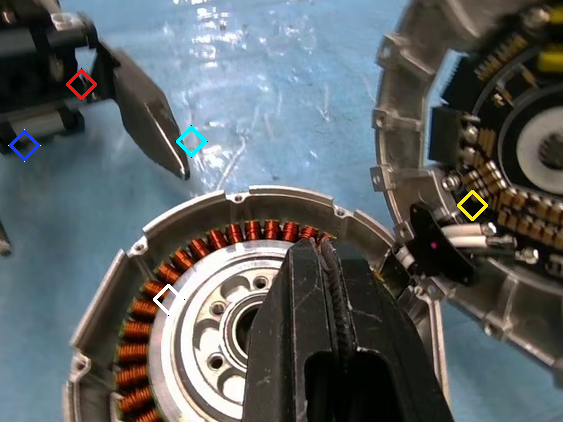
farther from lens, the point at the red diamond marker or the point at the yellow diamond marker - the point at the red diamond marker
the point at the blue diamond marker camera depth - 6 in
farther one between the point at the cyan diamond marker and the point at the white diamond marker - the point at the cyan diamond marker
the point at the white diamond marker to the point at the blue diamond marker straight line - 4 in
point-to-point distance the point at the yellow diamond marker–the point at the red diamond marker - 6 in
